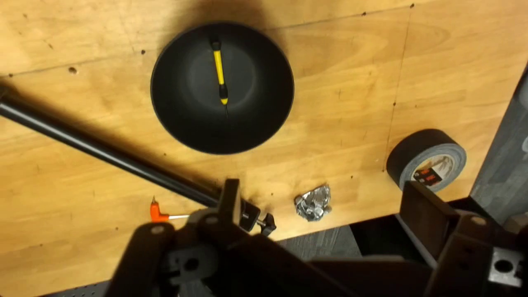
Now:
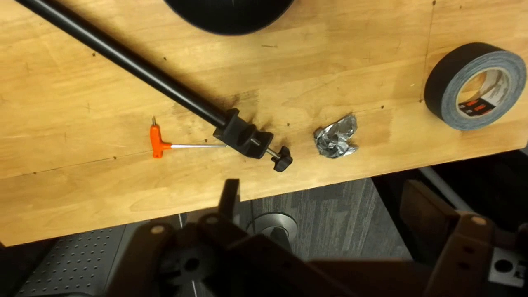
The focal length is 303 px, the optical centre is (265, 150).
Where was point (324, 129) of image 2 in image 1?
[303, 196]
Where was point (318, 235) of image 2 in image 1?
hidden
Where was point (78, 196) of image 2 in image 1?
[81, 259]
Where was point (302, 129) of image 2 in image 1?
[284, 196]
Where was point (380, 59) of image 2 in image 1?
[350, 144]
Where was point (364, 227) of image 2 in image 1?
hidden
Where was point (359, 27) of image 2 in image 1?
[333, 124]
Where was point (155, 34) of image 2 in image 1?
[156, 137]
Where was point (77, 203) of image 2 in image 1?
[80, 264]
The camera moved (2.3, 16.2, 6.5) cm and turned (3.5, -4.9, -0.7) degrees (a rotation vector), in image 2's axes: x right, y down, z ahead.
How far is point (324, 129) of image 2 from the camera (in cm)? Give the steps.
In image 1: (303, 196)
Lens distortion: small
Without the rotation = (303, 196) rotated by (-3.5, 4.9, 0.7) degrees = (330, 217)
Disparity in y = 217 - 129 = 88 px
Pixels from centre = 217 - 150 = 67 px
Depth = (focal length * move down - pixels from centre * move ahead) / disparity = (303 * 16.2 - 67 * 6.5) / 88 = (4908.6 - 435.5) / 88 = 4473.1 / 88 = 50.8 cm
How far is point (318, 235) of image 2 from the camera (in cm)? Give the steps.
In image 1: hidden, so can't triangulate
Depth by eye: about 203.5 cm
